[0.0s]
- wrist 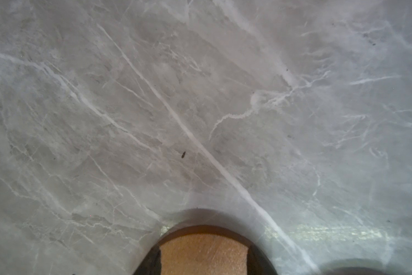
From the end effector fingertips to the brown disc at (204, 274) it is 3.9 centimeters.
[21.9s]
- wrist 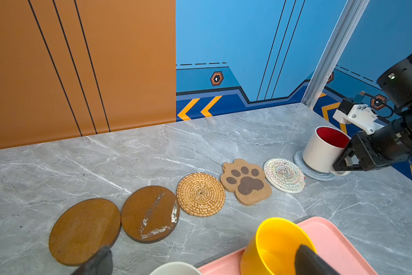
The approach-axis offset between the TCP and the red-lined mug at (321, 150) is 32.7 centimeters.
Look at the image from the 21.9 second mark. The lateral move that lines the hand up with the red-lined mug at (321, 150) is 28.2 centimeters right.
